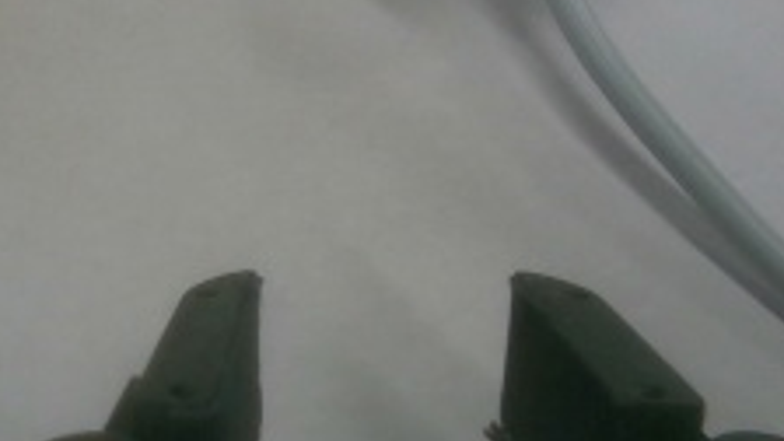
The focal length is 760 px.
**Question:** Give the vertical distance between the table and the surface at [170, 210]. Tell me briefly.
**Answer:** Its height is 0.0 centimeters.

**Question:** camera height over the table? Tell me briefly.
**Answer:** It's 14.6 centimeters up.

